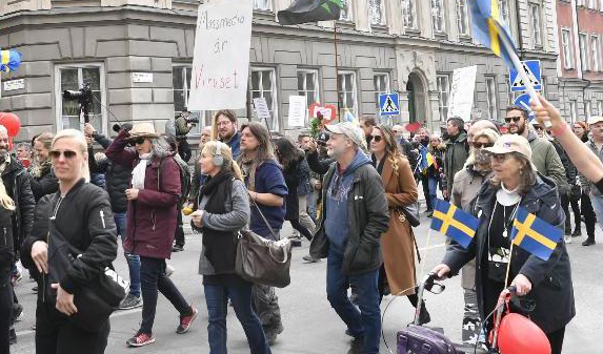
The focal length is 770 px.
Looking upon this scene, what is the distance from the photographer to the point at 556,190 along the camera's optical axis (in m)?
5.02

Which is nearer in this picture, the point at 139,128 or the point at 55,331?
the point at 55,331

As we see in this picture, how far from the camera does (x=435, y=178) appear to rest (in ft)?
56.1

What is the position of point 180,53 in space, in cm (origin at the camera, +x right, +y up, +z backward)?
(-315, 323, -1985)

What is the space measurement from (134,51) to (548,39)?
27252 mm

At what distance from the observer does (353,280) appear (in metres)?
6.51

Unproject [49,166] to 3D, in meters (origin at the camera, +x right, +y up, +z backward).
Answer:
(-2.93, 0.11, -8.78)

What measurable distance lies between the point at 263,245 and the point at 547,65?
119ft

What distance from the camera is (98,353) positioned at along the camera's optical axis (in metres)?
4.07

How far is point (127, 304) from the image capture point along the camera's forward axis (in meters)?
8.52

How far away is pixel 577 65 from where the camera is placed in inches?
1708

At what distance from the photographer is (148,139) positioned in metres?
7.65

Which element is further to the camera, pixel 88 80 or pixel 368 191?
pixel 88 80

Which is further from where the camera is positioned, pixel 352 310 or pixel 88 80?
pixel 88 80

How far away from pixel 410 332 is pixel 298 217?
8304mm

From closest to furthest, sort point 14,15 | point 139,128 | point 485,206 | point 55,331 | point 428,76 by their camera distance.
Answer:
point 55,331 < point 485,206 < point 139,128 < point 14,15 < point 428,76

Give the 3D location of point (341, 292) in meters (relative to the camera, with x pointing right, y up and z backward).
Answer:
(0.31, -0.94, -6.50)

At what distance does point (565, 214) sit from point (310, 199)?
433 centimetres

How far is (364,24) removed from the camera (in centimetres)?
2698

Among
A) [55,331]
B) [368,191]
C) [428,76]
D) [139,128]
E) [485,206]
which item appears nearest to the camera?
[55,331]

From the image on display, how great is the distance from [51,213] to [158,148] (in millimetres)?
3098

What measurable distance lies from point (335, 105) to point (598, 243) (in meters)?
12.5

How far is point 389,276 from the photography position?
287 inches
